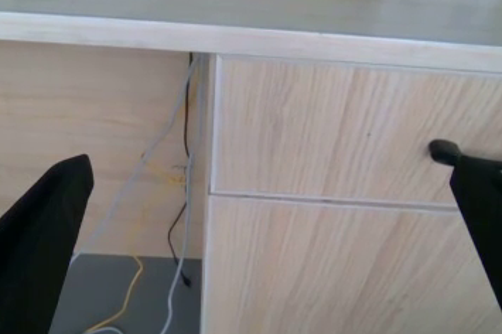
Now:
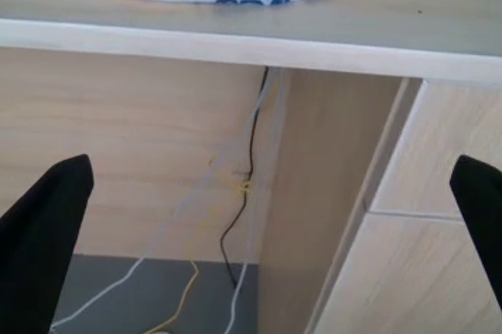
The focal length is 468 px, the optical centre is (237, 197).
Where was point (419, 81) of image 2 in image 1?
[214, 56]
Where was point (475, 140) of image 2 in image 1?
[291, 118]
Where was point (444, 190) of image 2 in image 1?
[280, 171]
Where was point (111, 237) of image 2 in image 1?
hidden
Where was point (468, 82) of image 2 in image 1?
[259, 57]
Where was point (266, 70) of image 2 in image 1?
[189, 63]
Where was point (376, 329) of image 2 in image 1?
[262, 315]
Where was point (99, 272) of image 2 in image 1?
hidden
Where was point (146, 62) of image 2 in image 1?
[71, 57]
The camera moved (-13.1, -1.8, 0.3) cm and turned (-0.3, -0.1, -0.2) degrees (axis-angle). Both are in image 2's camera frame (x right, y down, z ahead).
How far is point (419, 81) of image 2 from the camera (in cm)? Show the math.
Match in image 1: (214, 56)
Lens distortion: small
With the camera's turn undone = (214, 56) rotated by (0.3, 0.1, 0.2) degrees = (215, 53)
Shift in x = 215 - 419 = -204 px
Pixels from centre = 215 - 237 = -22 px
Depth = (focal length * move right - pixels from centre * move ahead) / shift = (468 * (-13.1) - (-22) * 0.3) / (-204) = (-6130.8 - (-6.6)) / (-204) = -6124.2 / (-204) = 30.0 cm
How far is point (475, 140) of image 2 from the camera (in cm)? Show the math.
Match in image 1: (291, 118)
Lens distortion: small
With the camera's turn undone = (291, 118) rotated by (0.3, 0.1, 0.2) degrees = (292, 116)
Shift in x = 292 - 475 = -183 px
Pixels from centre = 292 - 237 = 55 px
Depth = (focal length * move right - pixels from centre * move ahead) / shift = (468 * (-13.1) - 55 * 0.3) / (-183) = (-6130.8 - 16.5) / (-183) = -6147.3 / (-183) = 33.6 cm
